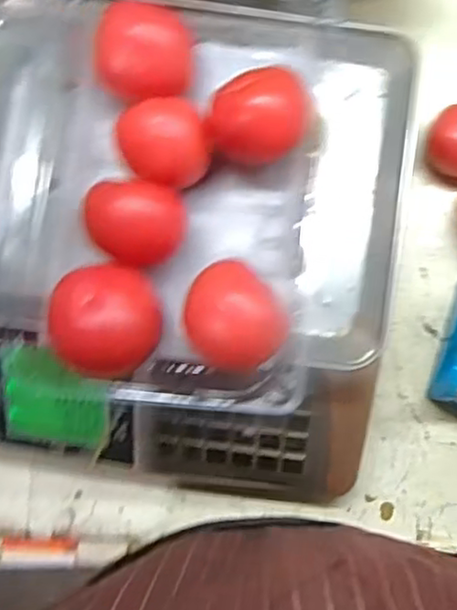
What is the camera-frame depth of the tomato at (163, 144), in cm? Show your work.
Opposite edges: (116, 144), (209, 144)
Real span across the view ≈ 6.1 cm
Span in the image = 209 - 116 = 93 px
Focal length ≈ 660 px
Distance from the camera = focal length × real span / span in the image = 660 × 6.1 / 93 = 43.3 cm
